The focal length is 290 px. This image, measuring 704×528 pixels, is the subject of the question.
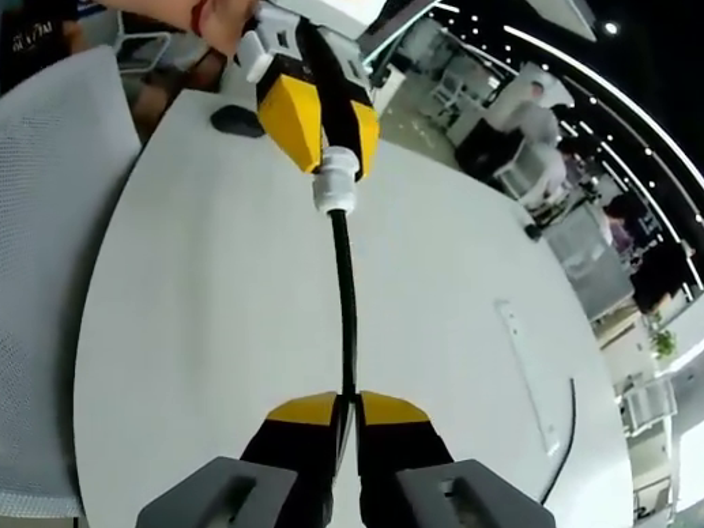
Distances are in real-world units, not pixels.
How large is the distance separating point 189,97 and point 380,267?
0.463 metres

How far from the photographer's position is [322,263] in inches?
13.08

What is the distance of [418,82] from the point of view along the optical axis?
14.161 ft

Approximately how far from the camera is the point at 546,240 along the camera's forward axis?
100.9 cm

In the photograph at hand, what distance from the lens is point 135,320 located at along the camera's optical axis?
0.190m

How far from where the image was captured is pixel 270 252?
11.96 inches

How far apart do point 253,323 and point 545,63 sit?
5.553 m

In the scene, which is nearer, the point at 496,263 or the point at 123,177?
the point at 123,177

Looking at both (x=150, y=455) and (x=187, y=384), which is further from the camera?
(x=187, y=384)

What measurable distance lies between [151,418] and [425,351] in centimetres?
29.2

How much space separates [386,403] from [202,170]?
35.1 centimetres

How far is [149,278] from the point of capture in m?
0.217

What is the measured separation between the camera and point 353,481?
0.198 m

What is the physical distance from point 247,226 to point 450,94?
4.706 meters

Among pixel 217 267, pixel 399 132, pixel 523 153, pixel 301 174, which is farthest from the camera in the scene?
pixel 399 132

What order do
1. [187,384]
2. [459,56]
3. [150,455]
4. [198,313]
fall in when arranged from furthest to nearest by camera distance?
[459,56], [198,313], [187,384], [150,455]

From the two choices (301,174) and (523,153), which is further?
(523,153)

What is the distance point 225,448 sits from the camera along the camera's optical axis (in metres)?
0.171

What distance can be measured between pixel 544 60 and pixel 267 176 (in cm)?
542.5

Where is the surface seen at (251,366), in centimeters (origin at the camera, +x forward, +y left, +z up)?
(22.3, 8.4, -8.8)

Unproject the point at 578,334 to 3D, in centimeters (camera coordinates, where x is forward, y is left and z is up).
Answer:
(62.2, -64.8, -20.5)

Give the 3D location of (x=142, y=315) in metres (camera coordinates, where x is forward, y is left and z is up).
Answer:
(0.196, 0.177, -0.045)

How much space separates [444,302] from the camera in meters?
0.396
